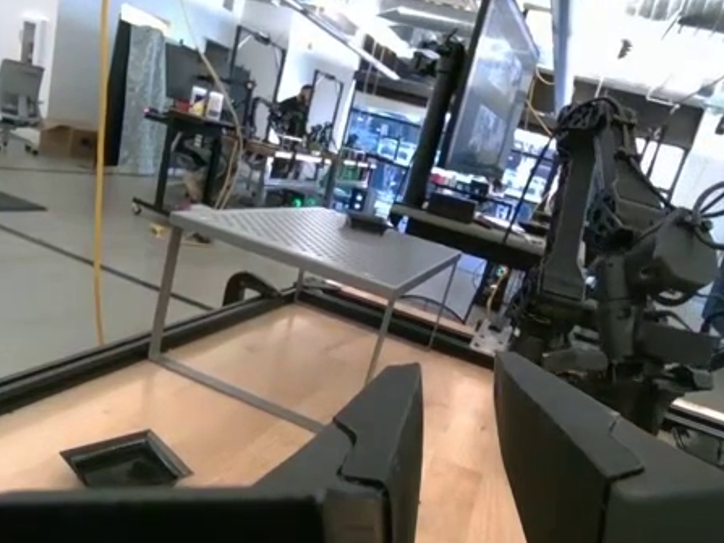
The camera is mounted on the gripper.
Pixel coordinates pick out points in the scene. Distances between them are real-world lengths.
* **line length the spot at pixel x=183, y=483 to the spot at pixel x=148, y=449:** 1.5 in.
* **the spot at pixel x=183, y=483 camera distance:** 14.9 in.
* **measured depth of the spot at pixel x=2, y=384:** 16.5 in.
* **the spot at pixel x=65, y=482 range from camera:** 14.0 in.
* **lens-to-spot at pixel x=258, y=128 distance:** 178.3 in.
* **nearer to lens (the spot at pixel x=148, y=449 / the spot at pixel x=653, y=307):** The spot at pixel x=148, y=449.
